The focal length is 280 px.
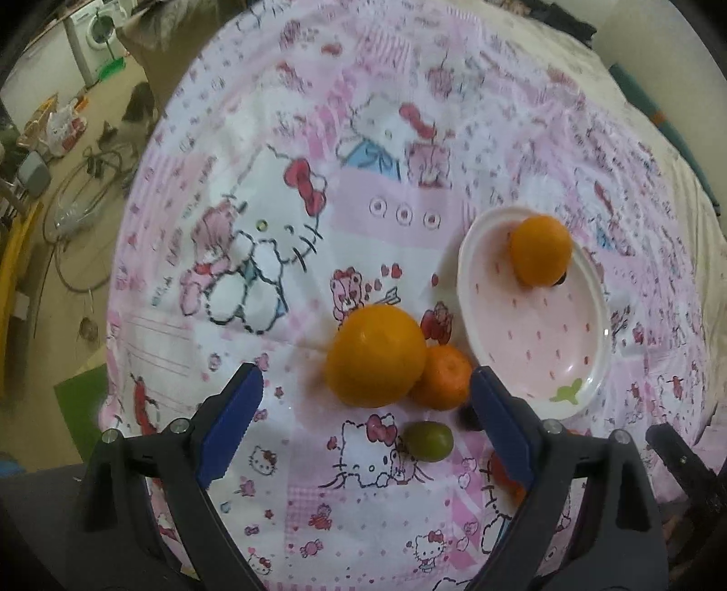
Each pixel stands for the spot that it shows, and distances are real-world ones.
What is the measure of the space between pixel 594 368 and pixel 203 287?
0.337 meters

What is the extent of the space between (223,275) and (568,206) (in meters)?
0.377

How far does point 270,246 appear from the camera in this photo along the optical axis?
0.171m

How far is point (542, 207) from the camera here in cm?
26.5

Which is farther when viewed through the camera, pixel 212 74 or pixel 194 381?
pixel 212 74

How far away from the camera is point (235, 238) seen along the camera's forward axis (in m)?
0.166

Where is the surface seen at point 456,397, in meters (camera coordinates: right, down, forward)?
(0.058, 0.067, 0.162)

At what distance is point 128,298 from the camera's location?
176 millimetres

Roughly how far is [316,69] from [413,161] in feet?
0.553

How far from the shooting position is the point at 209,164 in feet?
0.637

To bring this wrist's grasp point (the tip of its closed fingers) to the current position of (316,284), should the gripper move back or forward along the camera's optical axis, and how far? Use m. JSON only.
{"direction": "forward", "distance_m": 0.051}

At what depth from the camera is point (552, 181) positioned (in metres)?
0.282

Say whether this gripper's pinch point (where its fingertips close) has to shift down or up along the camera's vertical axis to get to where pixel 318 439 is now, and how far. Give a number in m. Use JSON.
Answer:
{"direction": "down", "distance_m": 0.054}

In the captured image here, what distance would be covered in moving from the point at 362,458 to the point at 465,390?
0.079 m

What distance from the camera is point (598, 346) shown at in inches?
8.14

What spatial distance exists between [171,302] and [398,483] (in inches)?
7.71

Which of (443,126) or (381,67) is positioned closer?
(443,126)

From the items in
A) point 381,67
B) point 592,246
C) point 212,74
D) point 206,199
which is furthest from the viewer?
point 381,67

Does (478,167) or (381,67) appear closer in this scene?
(478,167)

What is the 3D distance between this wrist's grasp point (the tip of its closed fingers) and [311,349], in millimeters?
52

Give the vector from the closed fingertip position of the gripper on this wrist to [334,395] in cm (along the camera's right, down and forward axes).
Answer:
(-1.9, 3.0, 3.6)

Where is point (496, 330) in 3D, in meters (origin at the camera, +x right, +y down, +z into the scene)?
(0.108, 0.031, 0.211)

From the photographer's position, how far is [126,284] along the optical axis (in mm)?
183

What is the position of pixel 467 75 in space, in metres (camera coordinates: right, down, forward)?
(0.150, -0.319, 0.301)

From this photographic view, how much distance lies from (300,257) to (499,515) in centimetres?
25.4

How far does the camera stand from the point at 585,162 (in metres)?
0.315

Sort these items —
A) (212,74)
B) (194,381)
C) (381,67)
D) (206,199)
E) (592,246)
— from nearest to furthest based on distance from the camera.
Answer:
1. (194,381)
2. (206,199)
3. (212,74)
4. (592,246)
5. (381,67)
